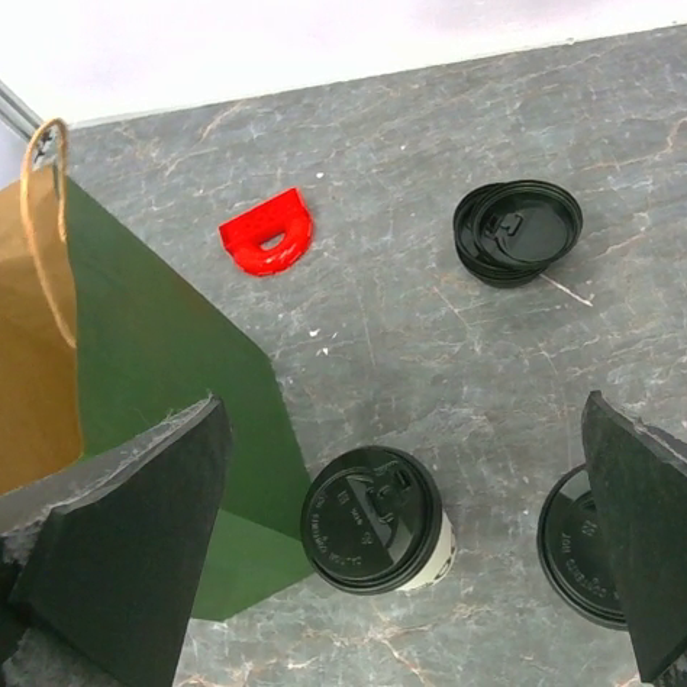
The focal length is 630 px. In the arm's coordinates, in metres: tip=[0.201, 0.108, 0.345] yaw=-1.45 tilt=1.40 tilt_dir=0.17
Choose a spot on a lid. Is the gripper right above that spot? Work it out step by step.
Lid: at (574, 564)
Where the gripper would land: (538, 567)
Gap right in the image ≈ 0.020 m
Gap up in the image ≈ 0.000 m
Image right, in the arm's axes = (cos(yaw), sin(yaw)) = (cos(-1.45), sin(-1.45)) = (0.121, -0.993)
Image up, in the arm's axes = (-sin(yaw), cos(yaw)) = (0.993, 0.121)
Move = gap right * image right + gap up * image up = 0.020 * (0.121, -0.993) + 0.000 * (0.993, 0.121) = (0.002, -0.020) m
Target = tip + move = (0.201, 0.108) + (0.002, -0.020) = (0.203, 0.088) m
Distance to move = sqrt(0.002^2 + (-0.020)^2) = 0.02010 m
Lined up (within 0.02 m)? 0.02010 >= 0.02, so no
